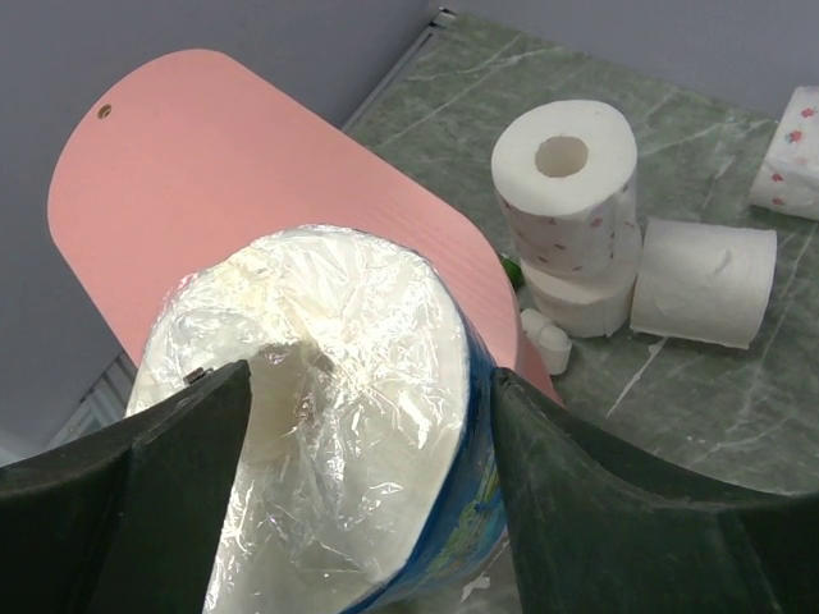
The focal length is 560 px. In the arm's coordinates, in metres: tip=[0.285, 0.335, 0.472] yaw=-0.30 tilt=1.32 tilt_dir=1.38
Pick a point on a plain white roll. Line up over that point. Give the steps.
Plain white roll: pixel (707, 262)
Spot straight below the gripper: (366, 374)
Gap right in the image ≈ 0.151 m
Gap up in the image ≈ 0.183 m
Image right, in the arm's axes = (cos(yaw), sin(yaw)) = (cos(-0.30), sin(-0.30)) = (0.955, -0.296)
Image up, in the arm's axes = (-sin(yaw), cos(yaw)) = (0.296, 0.955)
Move = gap right * image right + gap up * image up = 0.151 * (0.955, -0.296) + 0.183 * (0.296, 0.955) = (0.198, 0.130) m
New position = tip + move = (0.285, 0.335) + (0.198, 0.130) = (0.483, 0.465) m
Distance to move = sqrt(0.198^2 + 0.130^2) = 0.237 m
Lined up already (within 0.02 m)? 0.237 >= 0.02, so no
